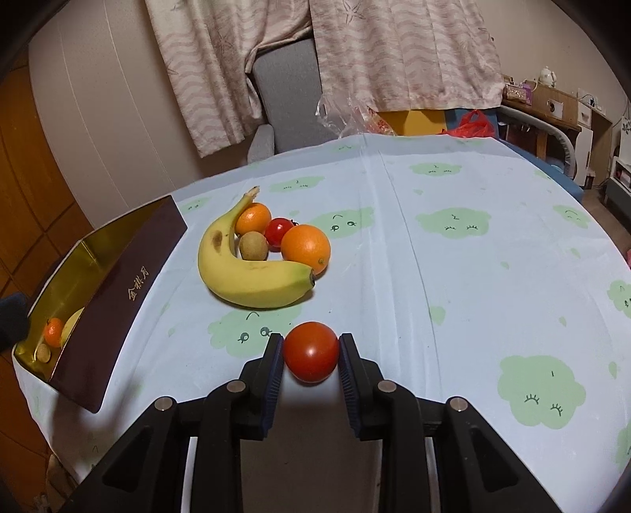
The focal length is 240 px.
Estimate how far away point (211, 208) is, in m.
0.320
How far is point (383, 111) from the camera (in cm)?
74.4
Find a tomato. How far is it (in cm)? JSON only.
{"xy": [311, 352], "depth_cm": 10.6}
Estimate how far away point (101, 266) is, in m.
0.305
